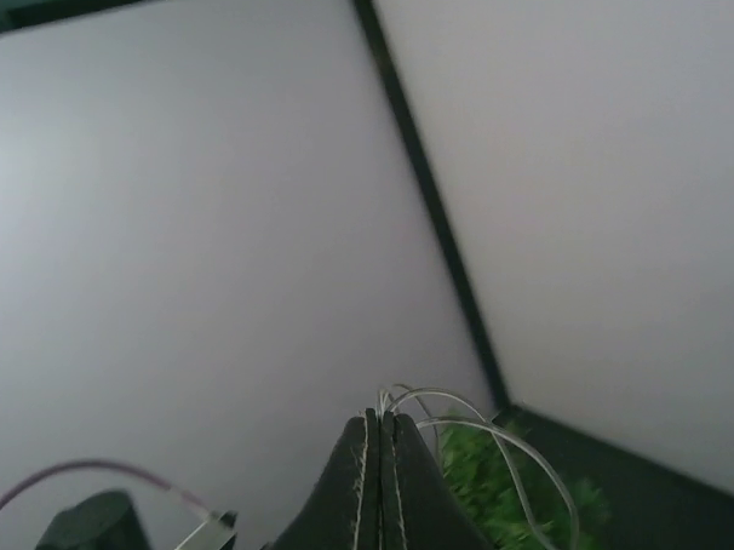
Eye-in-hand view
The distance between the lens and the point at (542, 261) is 78.8 cm.
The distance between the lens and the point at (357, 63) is 87.4 cm.
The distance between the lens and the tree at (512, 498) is 39.6 cm.
